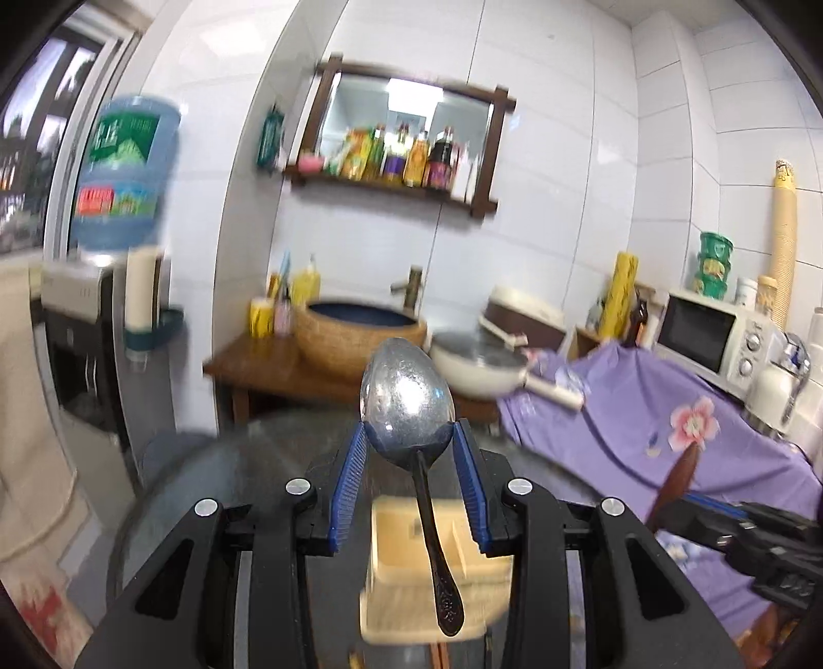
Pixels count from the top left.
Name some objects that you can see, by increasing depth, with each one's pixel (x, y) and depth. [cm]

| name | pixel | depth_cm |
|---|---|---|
| beige plastic utensil holder | [396, 601] | 17.9 |
| brown round basin | [339, 338] | 74.3 |
| white frying pan | [473, 365] | 77.5 |
| wooden framed mirror | [372, 127] | 91.4 |

